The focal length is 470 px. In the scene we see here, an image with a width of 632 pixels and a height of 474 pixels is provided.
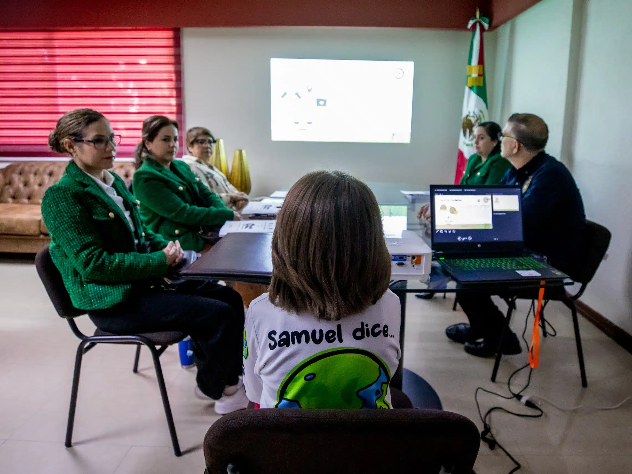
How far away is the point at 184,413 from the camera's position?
1.95m

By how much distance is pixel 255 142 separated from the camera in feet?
15.4

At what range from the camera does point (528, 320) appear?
2915mm

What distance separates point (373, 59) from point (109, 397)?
145 inches

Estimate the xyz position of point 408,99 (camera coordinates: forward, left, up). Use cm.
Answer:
(452, -90, 133)

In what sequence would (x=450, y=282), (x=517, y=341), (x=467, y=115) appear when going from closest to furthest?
1. (x=450, y=282)
2. (x=517, y=341)
3. (x=467, y=115)

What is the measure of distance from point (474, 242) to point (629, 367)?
115cm

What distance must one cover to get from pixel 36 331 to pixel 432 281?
7.65 ft

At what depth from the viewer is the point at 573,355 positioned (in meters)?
2.42

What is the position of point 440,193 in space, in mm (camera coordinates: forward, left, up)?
(1920, -513, 179)

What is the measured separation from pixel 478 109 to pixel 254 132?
7.02ft

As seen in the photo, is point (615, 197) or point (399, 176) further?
point (399, 176)

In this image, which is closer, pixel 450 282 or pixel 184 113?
pixel 450 282

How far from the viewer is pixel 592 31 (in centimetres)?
291

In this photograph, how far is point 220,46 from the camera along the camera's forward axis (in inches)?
178

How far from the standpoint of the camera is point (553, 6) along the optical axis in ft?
10.9

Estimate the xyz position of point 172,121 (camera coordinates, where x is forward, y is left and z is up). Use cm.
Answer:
(233, 70, 57)

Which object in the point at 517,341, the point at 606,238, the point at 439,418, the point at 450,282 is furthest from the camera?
the point at 517,341

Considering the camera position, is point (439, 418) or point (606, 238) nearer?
point (439, 418)

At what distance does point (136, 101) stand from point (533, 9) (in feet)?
12.0

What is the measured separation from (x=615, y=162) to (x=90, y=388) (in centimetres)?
297

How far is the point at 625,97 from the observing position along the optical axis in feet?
8.34

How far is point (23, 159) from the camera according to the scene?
15.9 ft
